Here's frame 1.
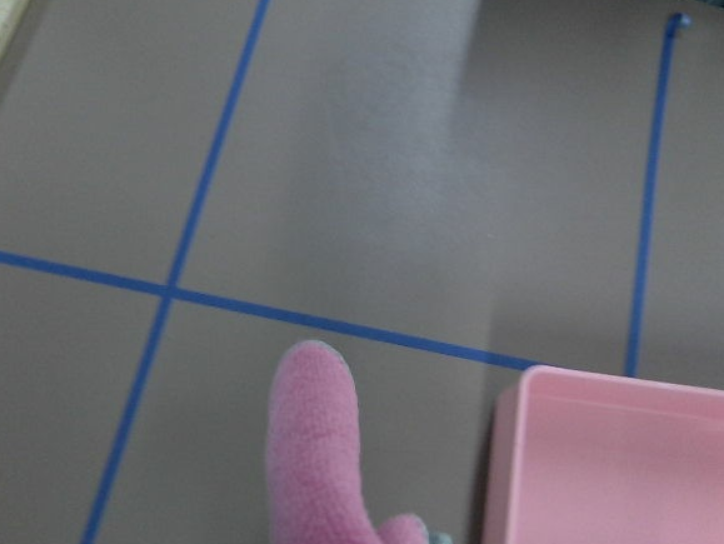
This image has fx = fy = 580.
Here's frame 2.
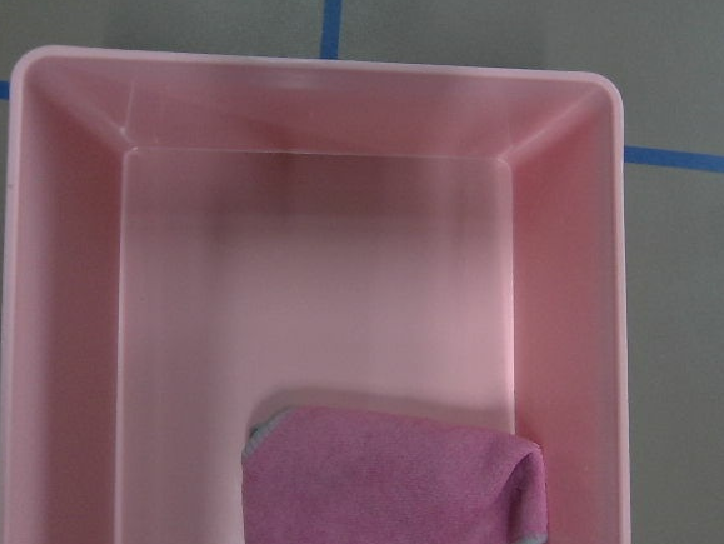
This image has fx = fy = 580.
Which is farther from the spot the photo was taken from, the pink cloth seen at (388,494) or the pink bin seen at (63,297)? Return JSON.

{"result": "pink cloth"}

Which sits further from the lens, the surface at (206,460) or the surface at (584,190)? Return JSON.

{"result": "surface at (206,460)"}

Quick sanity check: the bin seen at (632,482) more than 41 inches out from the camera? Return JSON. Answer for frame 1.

{"result": false}

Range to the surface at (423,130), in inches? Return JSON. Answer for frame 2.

{"result_in": 11.9}

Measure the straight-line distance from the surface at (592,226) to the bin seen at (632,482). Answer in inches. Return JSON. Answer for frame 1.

{"result_in": 8.7}

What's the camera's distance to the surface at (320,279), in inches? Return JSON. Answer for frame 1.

{"result_in": 19.9}

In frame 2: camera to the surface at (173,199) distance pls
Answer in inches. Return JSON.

{"result_in": 12.7}

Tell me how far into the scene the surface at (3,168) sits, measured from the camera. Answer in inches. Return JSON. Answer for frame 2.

{"result_in": 12.5}

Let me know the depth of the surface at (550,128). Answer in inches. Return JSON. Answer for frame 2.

{"result_in": 11.4}

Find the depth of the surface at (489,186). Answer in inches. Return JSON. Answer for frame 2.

{"result_in": 13.5}

